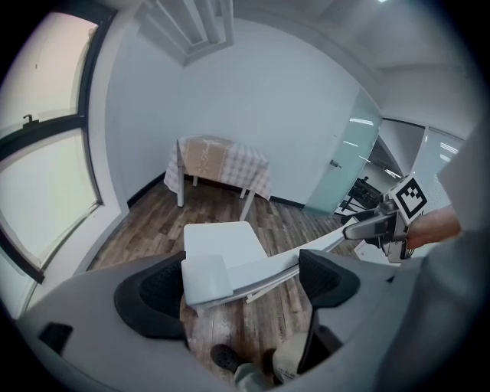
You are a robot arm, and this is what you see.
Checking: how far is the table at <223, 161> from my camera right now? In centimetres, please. 92.5 cm
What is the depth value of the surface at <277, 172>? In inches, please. 67.8 in
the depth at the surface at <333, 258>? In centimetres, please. 6.7 cm
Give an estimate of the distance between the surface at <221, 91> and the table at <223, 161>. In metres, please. 1.015 m
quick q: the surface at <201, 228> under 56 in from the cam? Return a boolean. true
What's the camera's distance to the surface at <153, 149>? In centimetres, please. 108.1 cm
